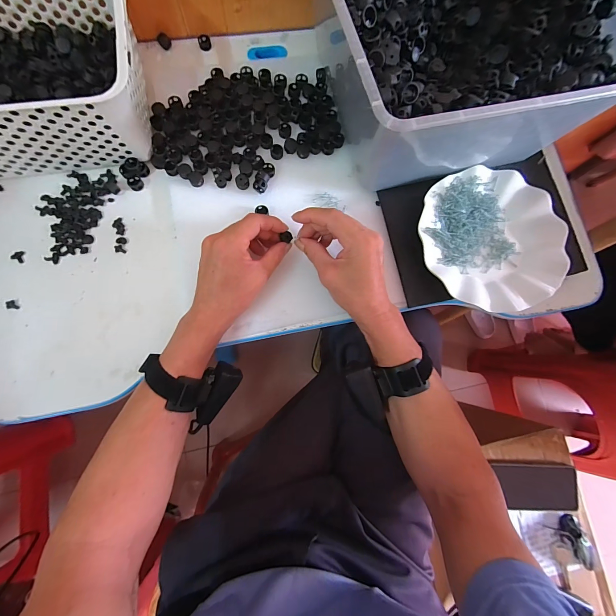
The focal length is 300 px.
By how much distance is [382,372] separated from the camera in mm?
352

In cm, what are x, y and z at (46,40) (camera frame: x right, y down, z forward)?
(-31.8, -32.5, 36.8)

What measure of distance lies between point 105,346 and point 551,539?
0.78 metres

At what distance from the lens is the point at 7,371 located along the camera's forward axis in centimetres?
34.6

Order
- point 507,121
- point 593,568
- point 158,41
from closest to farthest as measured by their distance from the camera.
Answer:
point 507,121 < point 158,41 < point 593,568

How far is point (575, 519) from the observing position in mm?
535

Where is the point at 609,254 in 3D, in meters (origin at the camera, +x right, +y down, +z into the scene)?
(0.641, -0.113, 0.644)

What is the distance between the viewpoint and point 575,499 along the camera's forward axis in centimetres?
54.2

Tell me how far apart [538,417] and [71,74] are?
1487 mm

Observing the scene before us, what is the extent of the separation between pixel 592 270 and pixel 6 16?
807 millimetres

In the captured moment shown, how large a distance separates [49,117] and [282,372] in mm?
1282

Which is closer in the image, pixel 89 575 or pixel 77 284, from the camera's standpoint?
pixel 89 575

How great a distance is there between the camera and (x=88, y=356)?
1.165 feet

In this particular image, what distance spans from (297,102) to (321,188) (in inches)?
4.98

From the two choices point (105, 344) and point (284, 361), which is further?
point (284, 361)

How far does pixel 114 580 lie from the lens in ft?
0.81

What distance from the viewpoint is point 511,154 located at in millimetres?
404

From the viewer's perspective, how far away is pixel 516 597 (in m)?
0.23

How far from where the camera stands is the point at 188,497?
85.8 centimetres

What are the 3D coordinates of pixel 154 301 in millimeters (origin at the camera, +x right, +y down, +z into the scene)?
(-185, -8, 364)

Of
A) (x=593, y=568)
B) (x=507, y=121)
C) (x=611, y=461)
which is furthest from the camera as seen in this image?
(x=611, y=461)

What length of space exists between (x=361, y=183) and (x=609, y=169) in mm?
1384

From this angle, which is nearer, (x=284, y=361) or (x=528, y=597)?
(x=528, y=597)
